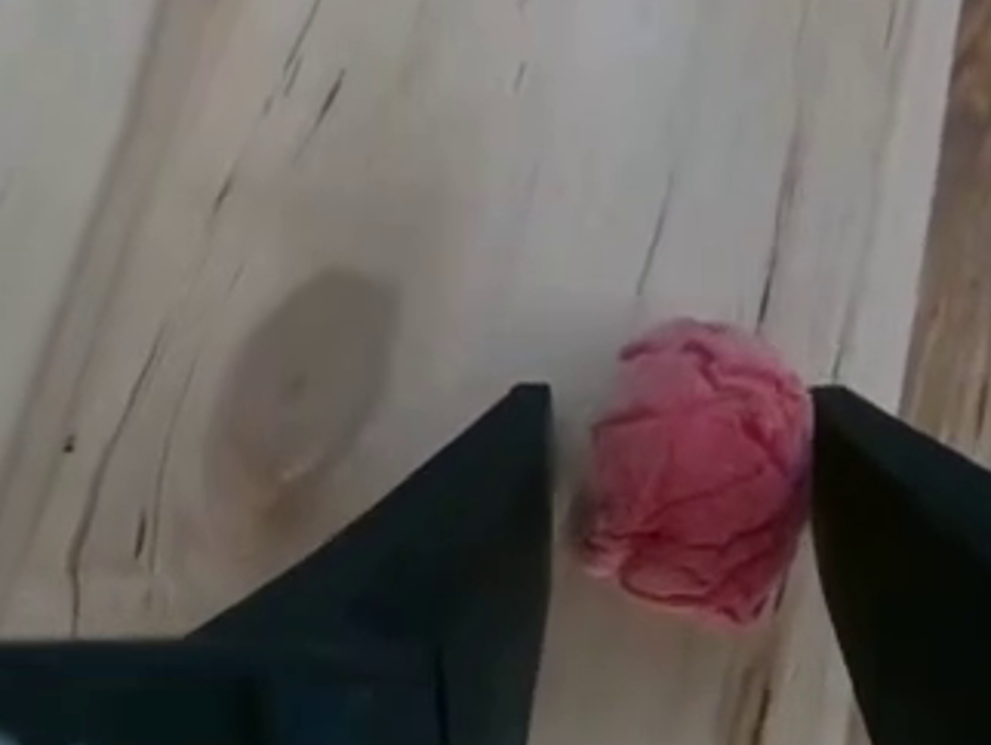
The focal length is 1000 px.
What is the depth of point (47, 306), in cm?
10.0
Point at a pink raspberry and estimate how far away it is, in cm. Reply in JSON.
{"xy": [694, 472], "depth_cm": 8.8}
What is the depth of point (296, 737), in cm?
3.9
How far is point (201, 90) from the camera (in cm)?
10.6
